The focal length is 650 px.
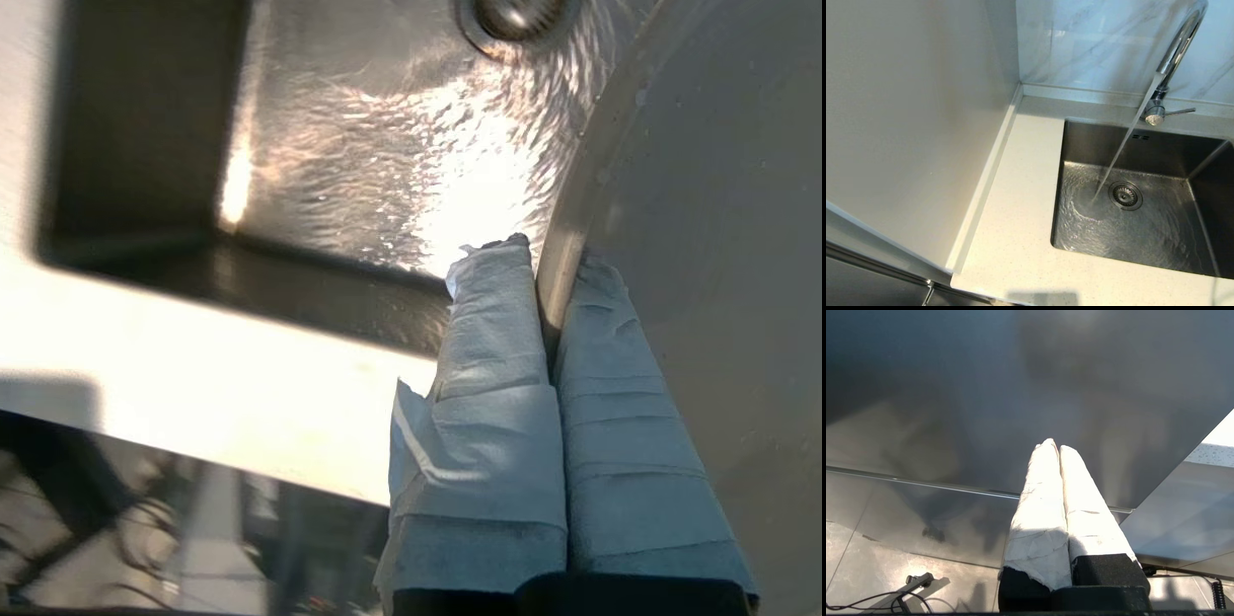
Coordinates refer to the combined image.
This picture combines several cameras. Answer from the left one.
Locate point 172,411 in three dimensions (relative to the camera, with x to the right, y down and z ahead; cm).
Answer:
(-14.8, 6.4, 42.7)

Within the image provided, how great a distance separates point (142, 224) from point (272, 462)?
0.237 m

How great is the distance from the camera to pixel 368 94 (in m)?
0.599

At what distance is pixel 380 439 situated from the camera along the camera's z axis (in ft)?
1.358

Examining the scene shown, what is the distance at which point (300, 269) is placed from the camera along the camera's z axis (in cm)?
58.1

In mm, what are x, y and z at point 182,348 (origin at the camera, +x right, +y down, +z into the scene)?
(-140, 25, 421)

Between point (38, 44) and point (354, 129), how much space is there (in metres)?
0.259

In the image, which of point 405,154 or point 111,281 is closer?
point 111,281

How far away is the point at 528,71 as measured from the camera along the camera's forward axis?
0.570 m

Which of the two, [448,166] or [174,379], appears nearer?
[174,379]

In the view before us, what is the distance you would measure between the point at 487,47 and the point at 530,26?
42mm

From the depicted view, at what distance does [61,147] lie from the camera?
0.444 m

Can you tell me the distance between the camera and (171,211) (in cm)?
57.6

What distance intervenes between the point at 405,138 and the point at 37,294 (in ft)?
1.045

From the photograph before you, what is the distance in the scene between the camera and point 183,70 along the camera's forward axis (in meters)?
0.553

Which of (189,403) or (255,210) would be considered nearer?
(189,403)

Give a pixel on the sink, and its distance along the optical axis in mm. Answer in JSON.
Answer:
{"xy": [393, 134], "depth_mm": 599}

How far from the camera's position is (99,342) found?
42.9cm
